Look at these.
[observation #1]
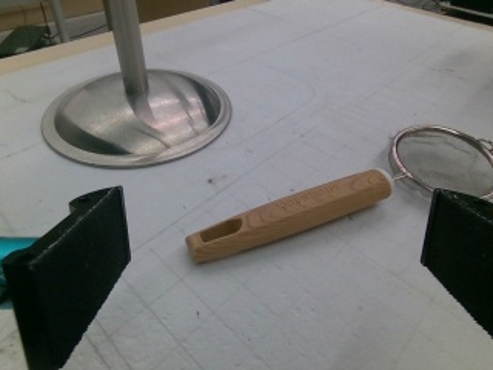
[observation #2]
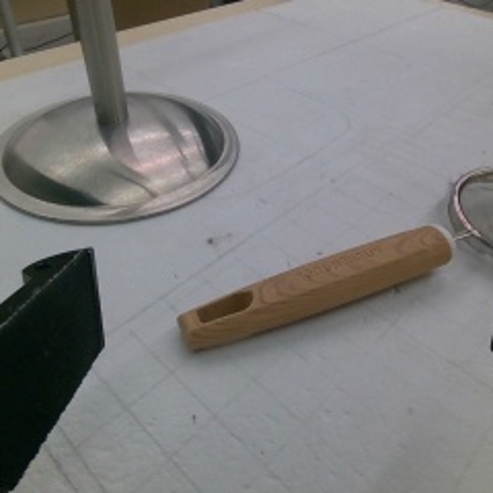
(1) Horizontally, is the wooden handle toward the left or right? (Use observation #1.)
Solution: right
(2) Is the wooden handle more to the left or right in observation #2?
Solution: right
